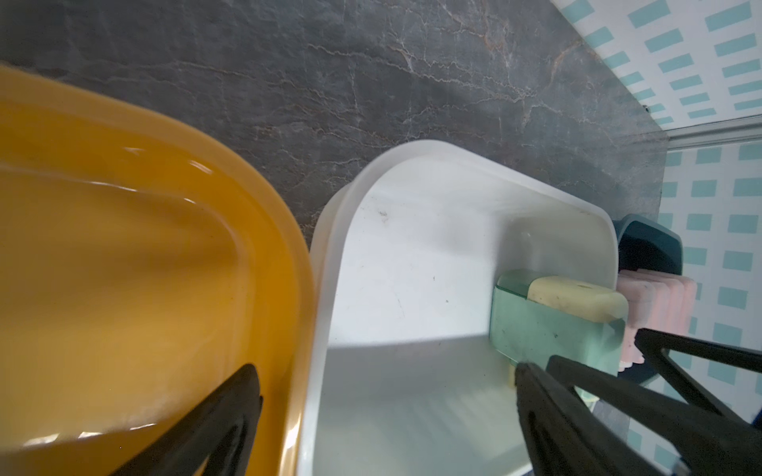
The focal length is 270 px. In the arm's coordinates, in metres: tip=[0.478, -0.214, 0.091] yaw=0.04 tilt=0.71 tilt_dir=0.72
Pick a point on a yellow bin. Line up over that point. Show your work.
Yellow bin: pixel (157, 288)
Spot straight below the gripper: (317, 320)
Offset right in the image ≈ -0.070 m
Offset up in the image ≈ 0.027 m
Image right, in the arm's axes = (cos(yaw), sin(yaw)) = (cos(0.04), sin(0.04)) = (0.999, 0.040)
Image up, in the arm's axes = (-sin(yaw), cos(yaw)) = (-0.040, 0.999)
Move = offset right × image right + offset up × image up = -0.070 × (0.999, 0.040) + 0.027 × (-0.040, 0.999) = (-0.071, 0.024) m
New position = tip + move = (0.478, -0.214) + (-0.071, 0.024) = (0.407, -0.190) m
Length of the move = √((-0.071)² + 0.024²) = 0.075 m
Lined up to begin with (within 0.02 m)? 0.075 ≥ 0.02, so no
